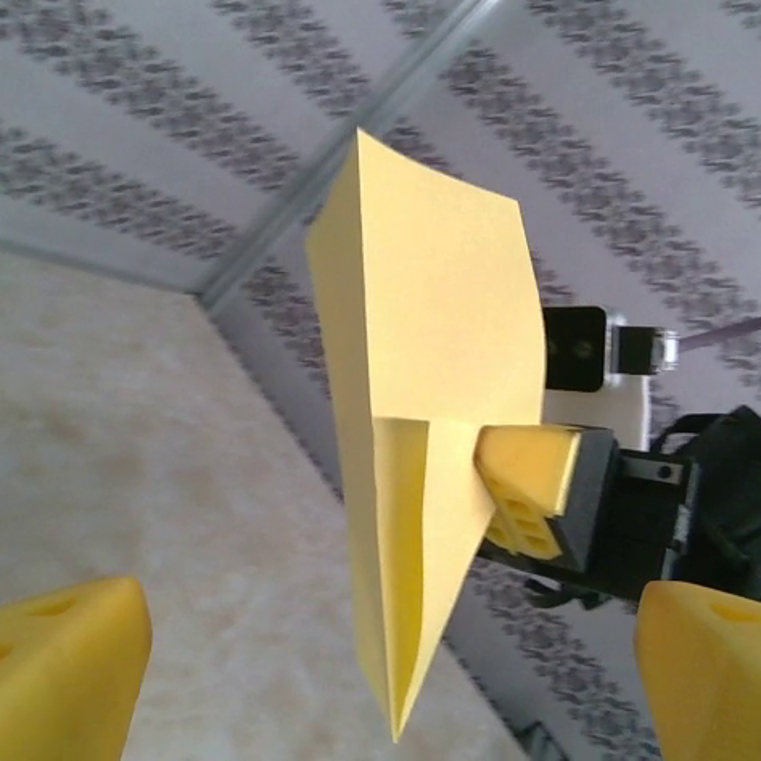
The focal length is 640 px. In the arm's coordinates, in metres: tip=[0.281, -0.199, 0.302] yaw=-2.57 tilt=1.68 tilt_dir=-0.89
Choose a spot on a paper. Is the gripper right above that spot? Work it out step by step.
Paper: pixel (427, 301)
Where the gripper would land: below the image
Gap right in the image ≈ -0.005 m
Gap up in the image ≈ 0.142 m
Image right, in the arm's axes = (cos(yaw), sin(yaw)) = (cos(-2.57), sin(-2.57)) = (-0.841, -0.541)
Image up, in the arm's axes = (-sin(yaw), cos(yaw)) = (0.541, -0.841)
Move = gap right * image right + gap up * image up = -0.005 * (-0.841, -0.541) + 0.142 * (0.541, -0.841) = (0.081, -0.117) m
Target = tip + move = (0.281, -0.199) + (0.081, -0.117) = (0.362, -0.316) m
Distance to move = sqrt(0.081^2 + (-0.117)^2) = 0.142 m
Lined up (within 0.02 m)? 0.142 >= 0.02, so no
